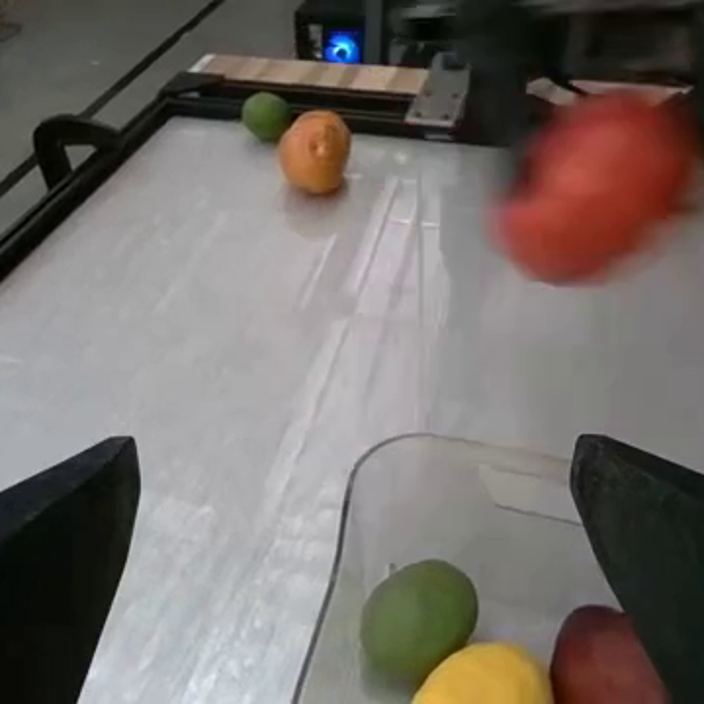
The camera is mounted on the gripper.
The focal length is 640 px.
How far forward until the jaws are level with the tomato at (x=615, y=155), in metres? 0.14 metres
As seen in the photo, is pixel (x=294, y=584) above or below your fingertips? below
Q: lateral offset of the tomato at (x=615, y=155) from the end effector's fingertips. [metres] right 0.10 metres
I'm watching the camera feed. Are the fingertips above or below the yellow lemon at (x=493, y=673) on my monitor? above
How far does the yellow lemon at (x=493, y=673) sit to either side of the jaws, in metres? right 0.07 metres
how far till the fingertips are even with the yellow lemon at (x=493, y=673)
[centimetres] 9 centimetres
